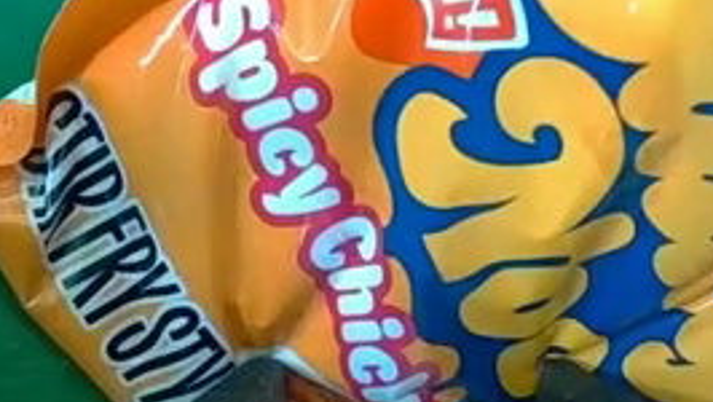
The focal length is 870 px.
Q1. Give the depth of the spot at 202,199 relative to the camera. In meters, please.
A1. 0.090 meters

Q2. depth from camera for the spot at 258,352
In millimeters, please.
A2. 96 millimeters

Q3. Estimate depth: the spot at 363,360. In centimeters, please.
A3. 9.5 centimeters

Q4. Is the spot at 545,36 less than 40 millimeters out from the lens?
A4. no

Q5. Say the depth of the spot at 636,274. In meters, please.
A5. 0.092 meters

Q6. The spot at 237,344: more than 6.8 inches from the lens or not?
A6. no

